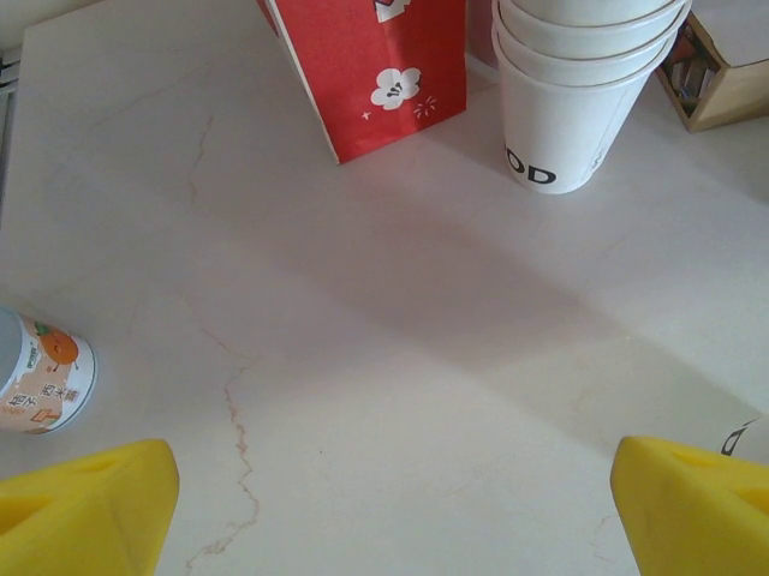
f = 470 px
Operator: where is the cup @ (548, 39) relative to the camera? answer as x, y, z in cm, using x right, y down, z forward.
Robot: (7.1, -10.8, 20.4)
